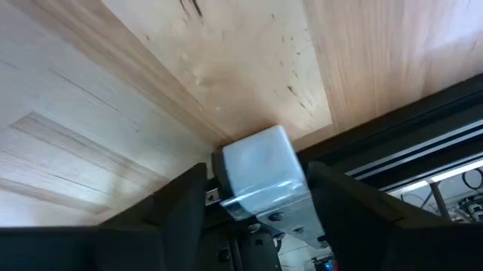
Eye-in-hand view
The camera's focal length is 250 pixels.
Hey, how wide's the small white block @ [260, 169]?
About 0.027 m
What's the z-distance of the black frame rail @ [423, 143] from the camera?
About 0.113 m
